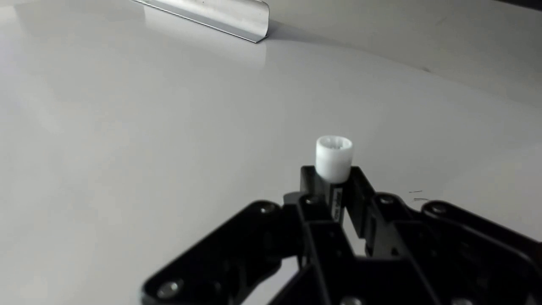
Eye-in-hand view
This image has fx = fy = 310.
Tell me if the spot at pixel [416, 202] is nearer to the camera than 8.7 inches. Yes or no?
No

What is the depth value of the spot at pixel [220, 104], in inches?
Approx. 14.5 inches

When you look at this picture and think about how far things are from the camera, which would you say is nearer, the spot at pixel [363, 228] or the spot at pixel [63, 105]?
The spot at pixel [363, 228]

camera to the spot at pixel [170, 212] longer than camera to the spot at pixel [527, 170]? Yes or no?
No

How far back from the lens is the spot at pixel [120, 84], in inches?
Approx. 14.9 inches

What is the direct line distance between the spot at pixel [527, 170] and the spot at pixel [220, 104], in inches?
Approx. 13.7 inches

Length of the straight line joining the spot at pixel [120, 84] and the spot at pixel [63, 105], in inches?
Approx. 2.7 inches

